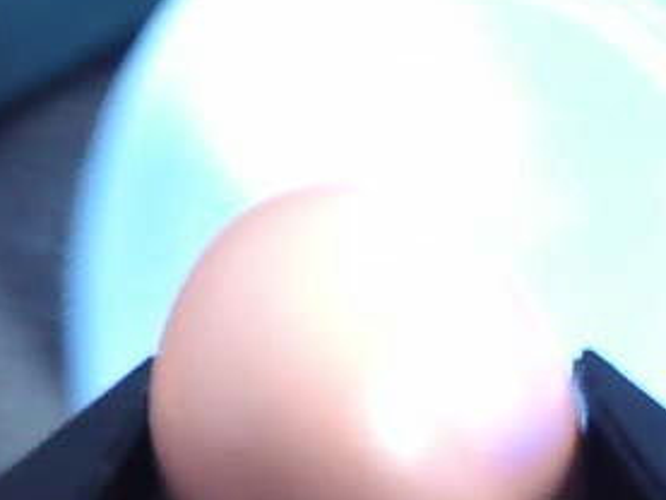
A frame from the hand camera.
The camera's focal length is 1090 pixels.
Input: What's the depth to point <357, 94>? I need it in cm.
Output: 27.4 cm
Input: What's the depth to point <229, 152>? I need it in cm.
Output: 26.8 cm
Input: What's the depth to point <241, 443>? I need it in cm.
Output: 9.5 cm
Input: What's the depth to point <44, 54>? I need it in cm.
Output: 33.4 cm
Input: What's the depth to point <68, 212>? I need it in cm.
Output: 32.5 cm
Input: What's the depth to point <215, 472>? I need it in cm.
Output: 9.6 cm
